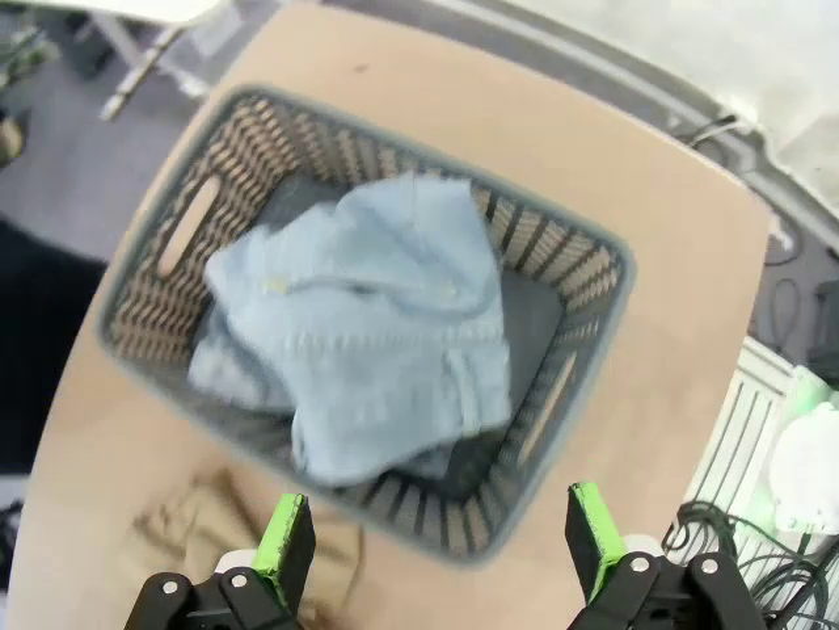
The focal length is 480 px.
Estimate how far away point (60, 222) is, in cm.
138.1
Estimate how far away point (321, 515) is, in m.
0.37
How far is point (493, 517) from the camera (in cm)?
28.0
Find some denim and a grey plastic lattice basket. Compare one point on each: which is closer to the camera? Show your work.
Denim: at (365, 302), depth ≈ 28.0 cm
Grey plastic lattice basket: at (264, 137), depth ≈ 33.7 cm
Depths: 28.0 < 33.7
Answer: denim
